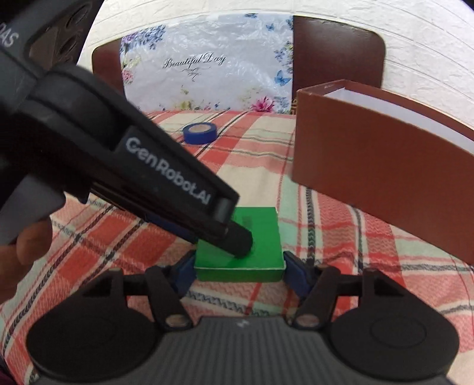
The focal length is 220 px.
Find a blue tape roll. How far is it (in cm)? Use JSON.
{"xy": [200, 133], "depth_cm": 31.5}
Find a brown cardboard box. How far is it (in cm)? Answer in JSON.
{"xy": [385, 166], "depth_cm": 16.0}
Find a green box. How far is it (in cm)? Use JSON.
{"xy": [265, 247], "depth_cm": 12.7}
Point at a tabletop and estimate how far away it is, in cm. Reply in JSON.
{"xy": [267, 178], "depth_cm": 24.3}
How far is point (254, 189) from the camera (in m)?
0.225
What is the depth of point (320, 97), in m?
0.167
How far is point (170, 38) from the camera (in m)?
0.406
